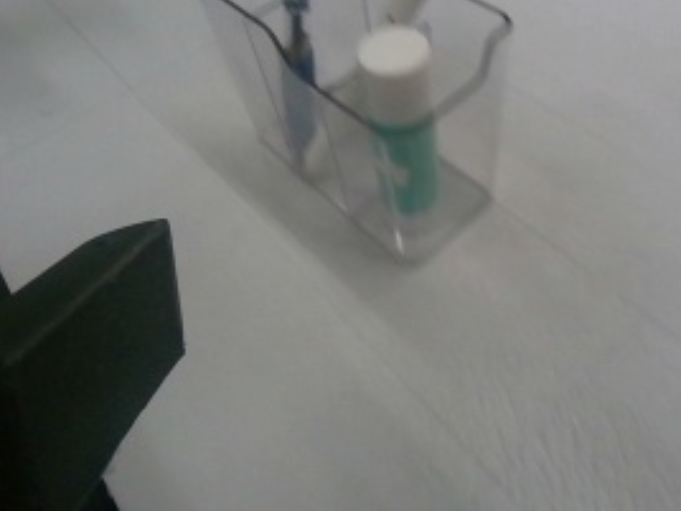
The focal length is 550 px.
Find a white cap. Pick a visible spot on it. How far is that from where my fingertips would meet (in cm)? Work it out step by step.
Where the fingertips would meet: pixel (444, 237), depth ~ 11.2 cm
White cap: pixel (395, 47), depth ~ 19.4 cm
Ahead = object depth - fingertip depth = 19.4 - 11.2 = 8.2 cm
Right of the fingertips ~ -1.1 cm
Down from the fingertips ~ -6.2 cm
Total distance = sqrt(ahead**2 + right**2 + down**2) = sqrt(8.2**2 + (-1.1)**2 + (-6.2)**2) = 10.3 cm
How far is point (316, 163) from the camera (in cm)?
25.7
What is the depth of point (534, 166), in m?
0.282
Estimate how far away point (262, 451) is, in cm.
21.3
